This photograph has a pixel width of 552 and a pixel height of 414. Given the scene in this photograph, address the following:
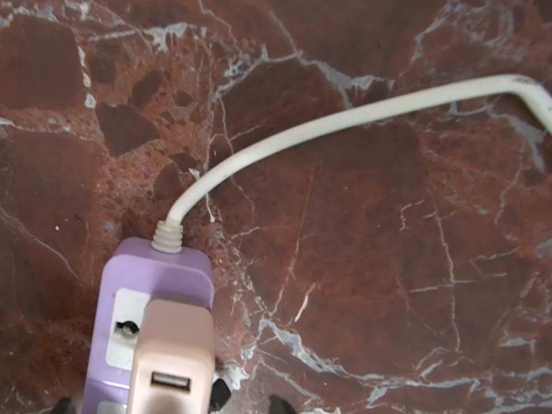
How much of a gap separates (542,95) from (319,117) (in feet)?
0.306

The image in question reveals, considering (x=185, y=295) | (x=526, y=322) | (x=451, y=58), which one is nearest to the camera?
(x=185, y=295)

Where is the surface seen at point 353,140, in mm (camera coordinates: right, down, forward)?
(34, -29, 195)

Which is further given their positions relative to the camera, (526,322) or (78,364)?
(526,322)

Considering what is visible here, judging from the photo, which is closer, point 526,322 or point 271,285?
point 271,285

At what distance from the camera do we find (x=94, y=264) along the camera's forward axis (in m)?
0.174

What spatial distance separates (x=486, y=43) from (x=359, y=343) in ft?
0.470

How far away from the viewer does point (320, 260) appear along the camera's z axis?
199 mm

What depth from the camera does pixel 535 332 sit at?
0.738 feet

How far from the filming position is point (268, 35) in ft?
0.591

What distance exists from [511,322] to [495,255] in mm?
32

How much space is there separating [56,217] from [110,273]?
4.9 centimetres

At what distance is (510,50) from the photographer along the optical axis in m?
0.205

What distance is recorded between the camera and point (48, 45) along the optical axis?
15.7 centimetres

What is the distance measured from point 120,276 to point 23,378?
0.304 ft

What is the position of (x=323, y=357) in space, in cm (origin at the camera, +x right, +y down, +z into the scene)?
(2.1, 7.1, 20.5)

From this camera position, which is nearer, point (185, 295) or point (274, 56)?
point (185, 295)

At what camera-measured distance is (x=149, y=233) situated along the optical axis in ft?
0.587

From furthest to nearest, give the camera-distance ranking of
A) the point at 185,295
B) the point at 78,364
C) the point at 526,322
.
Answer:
the point at 526,322 → the point at 78,364 → the point at 185,295

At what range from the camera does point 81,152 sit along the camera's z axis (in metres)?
0.167

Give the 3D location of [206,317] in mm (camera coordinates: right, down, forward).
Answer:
(-26, 38, 136)

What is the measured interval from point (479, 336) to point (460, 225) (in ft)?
0.173

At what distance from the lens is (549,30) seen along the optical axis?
0.207 m
